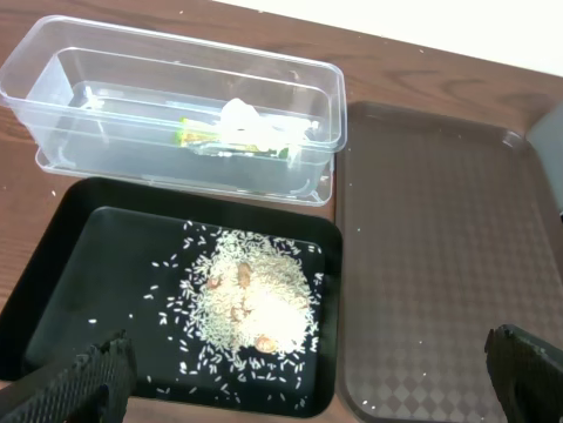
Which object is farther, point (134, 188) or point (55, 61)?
point (55, 61)

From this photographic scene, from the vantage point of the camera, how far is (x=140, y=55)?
1.436ft

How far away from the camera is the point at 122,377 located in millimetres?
94

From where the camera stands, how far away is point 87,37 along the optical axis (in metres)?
0.42

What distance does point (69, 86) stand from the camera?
1.483 feet

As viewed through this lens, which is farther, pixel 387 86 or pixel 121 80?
pixel 387 86

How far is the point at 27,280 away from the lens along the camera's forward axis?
329 millimetres

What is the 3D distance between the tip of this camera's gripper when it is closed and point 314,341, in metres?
0.29

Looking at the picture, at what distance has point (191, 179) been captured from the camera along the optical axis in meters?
0.43

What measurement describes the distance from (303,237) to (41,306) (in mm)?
250

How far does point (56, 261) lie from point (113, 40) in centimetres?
23.9

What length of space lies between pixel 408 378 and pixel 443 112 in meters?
0.40

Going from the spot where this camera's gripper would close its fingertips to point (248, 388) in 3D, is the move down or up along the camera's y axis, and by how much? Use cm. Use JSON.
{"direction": "down", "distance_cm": 12.1}

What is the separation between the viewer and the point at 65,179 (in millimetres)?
428

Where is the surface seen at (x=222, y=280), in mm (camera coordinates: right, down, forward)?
(-57, 68, 380)

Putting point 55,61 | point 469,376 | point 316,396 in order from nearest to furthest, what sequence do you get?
point 316,396 → point 469,376 → point 55,61

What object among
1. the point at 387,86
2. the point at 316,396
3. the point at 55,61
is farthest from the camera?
the point at 387,86

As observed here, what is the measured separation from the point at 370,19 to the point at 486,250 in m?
0.42

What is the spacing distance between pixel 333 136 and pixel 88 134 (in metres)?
0.23

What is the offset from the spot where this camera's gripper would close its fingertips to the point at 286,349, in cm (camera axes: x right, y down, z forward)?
(0.0, 9.5, 26.2)

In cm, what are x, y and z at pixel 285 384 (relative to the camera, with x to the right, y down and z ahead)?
(0.4, 15.5, 34.2)

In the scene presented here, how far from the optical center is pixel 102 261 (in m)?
0.38

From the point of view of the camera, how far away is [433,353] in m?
0.37

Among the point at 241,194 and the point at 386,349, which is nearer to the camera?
the point at 386,349

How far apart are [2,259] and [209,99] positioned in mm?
275

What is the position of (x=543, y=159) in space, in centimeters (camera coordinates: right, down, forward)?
(37.7, -7.5, 51.8)

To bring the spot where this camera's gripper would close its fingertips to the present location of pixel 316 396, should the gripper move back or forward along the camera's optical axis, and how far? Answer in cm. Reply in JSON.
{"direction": "forward", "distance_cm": 24.1}
